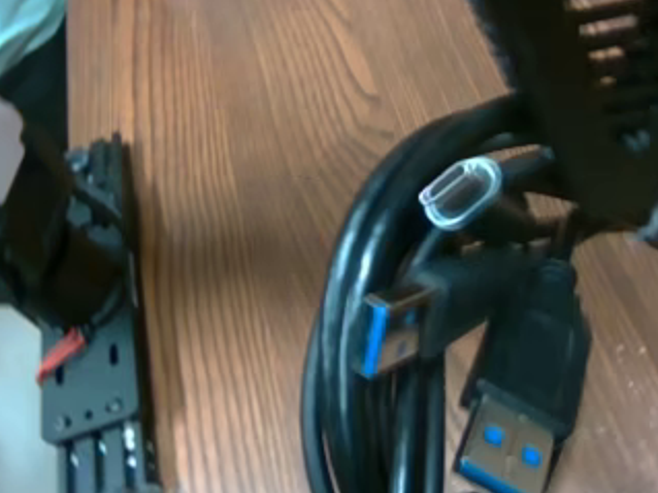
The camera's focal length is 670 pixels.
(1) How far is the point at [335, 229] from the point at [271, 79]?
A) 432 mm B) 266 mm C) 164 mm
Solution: C
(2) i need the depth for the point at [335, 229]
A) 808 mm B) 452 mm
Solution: B
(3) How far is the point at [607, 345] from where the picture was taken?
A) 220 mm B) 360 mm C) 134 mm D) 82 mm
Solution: B
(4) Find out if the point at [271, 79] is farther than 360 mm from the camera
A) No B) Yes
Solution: B
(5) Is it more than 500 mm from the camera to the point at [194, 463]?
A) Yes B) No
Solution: B
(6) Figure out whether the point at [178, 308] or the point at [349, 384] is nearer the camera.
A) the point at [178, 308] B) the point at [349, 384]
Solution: B
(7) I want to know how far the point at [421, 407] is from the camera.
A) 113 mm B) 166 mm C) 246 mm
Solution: A
